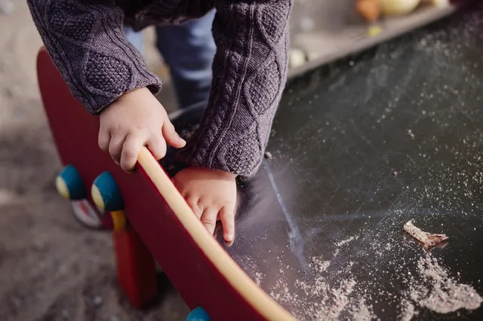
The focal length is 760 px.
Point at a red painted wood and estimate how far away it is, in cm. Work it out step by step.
Location: (134, 267)
Opposite edges: (124, 229), (146, 307)
Apparent span = sqrt((146 - 124)^2 + (307 - 229)^2) = 81 px
Physical span ≈ 9.8 cm
Distance from the camera = focal length * physical span / apparent span = 760 * 9.8 / 81 = 92.0 cm
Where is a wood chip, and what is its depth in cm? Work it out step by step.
Location: (424, 236)
Opposite edges: (404, 227), (439, 243)
Apparent span = sqrt((439 - 404)^2 + (243 - 227)^2) = 38 px
Physical span ≈ 3.9 cm
Distance from the camera = focal length * physical span / apparent span = 760 * 3.9 / 38 = 78.0 cm
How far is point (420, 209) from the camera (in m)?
0.787
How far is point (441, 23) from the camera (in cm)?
110.4
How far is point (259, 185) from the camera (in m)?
0.813
